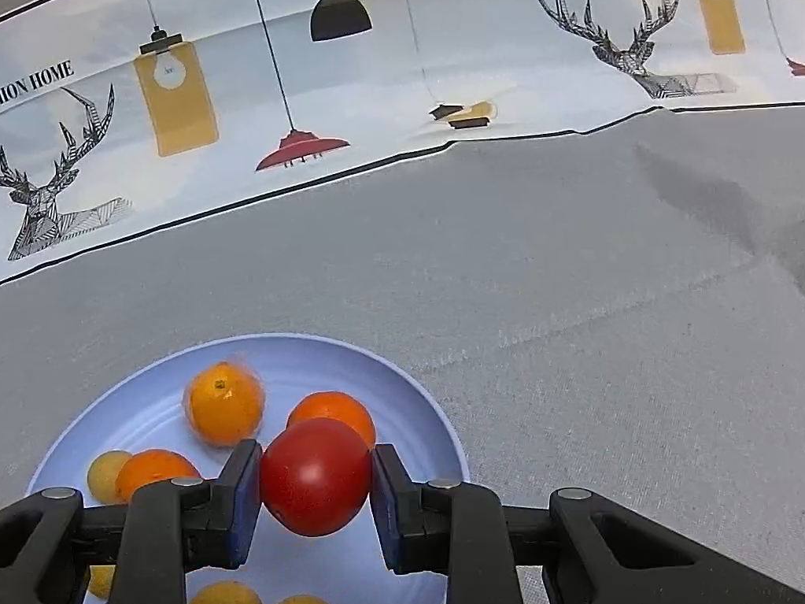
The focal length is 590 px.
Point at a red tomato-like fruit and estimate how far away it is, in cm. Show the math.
Pixel: (315, 471)
Endpoints: (315, 418), (315, 535)
Apparent size = 535 − 418 = 117 px
Actual size ≈ 2.8 cm
Distance = focal length × actual size / apparent size = 590 × 2.8 / 117 = 14.1 cm
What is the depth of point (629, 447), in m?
0.22
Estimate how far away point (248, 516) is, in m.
0.11
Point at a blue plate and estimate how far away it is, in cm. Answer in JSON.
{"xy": [136, 414], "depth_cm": 28.7}
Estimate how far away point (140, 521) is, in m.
0.08
